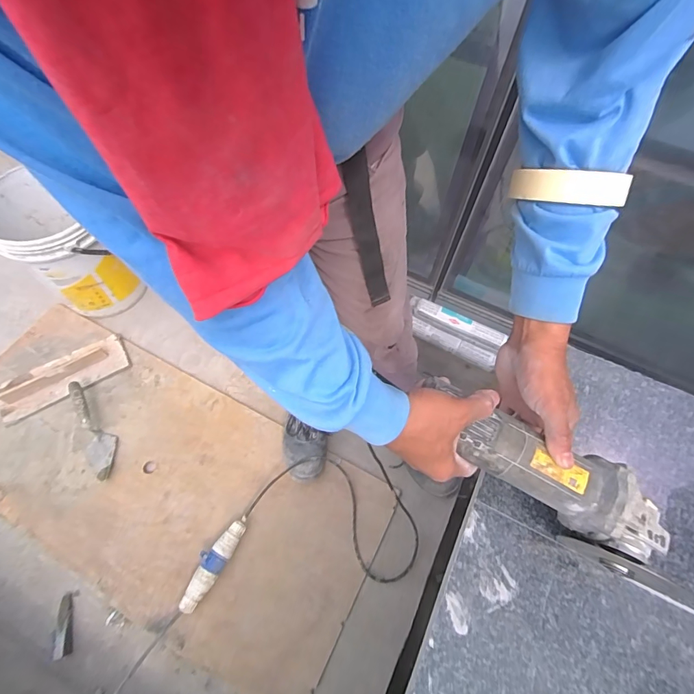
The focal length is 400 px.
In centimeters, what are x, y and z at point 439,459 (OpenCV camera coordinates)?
(7.9, 9.7, 34.5)

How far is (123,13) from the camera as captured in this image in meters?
0.131

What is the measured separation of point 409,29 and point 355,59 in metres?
0.033

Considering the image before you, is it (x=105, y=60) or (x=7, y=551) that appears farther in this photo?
(x=7, y=551)

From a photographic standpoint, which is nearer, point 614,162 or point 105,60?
point 105,60

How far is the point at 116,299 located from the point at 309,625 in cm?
104.0

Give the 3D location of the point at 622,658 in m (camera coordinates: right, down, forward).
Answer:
(0.269, 0.305, 0.392)

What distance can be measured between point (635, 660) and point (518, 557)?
5.25 inches

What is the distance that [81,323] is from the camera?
1.254 m

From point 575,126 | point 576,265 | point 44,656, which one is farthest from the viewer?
point 44,656

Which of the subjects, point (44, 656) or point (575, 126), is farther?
point (44, 656)

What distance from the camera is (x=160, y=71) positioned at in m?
0.148

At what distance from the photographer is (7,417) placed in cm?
109.6

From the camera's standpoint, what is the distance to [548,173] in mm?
336

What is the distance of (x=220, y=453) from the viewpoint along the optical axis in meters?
1.076

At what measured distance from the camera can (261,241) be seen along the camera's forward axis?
0.238 m

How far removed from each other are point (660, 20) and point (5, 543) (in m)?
1.431

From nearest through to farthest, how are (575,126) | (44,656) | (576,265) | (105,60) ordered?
(105,60) → (575,126) → (576,265) → (44,656)

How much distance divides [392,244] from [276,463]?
0.706 m

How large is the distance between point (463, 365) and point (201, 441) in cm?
73.5

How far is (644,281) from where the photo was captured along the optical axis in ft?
2.688

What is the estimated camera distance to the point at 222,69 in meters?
0.156

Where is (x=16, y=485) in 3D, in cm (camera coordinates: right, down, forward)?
(-85.2, 35.8, 103.3)
